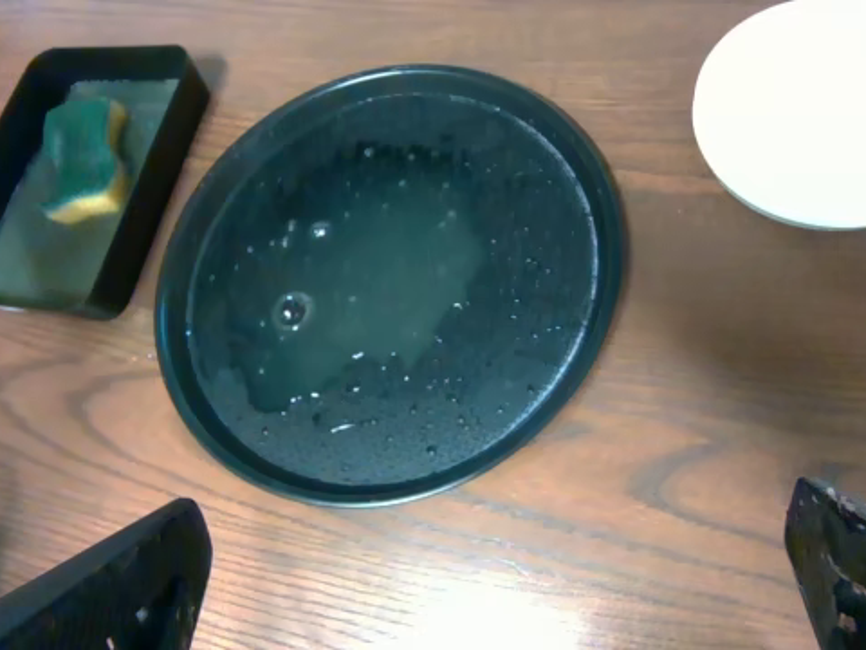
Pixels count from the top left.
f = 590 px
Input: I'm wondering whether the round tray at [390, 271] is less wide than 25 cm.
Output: no
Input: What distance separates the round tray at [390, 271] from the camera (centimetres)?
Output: 44.8
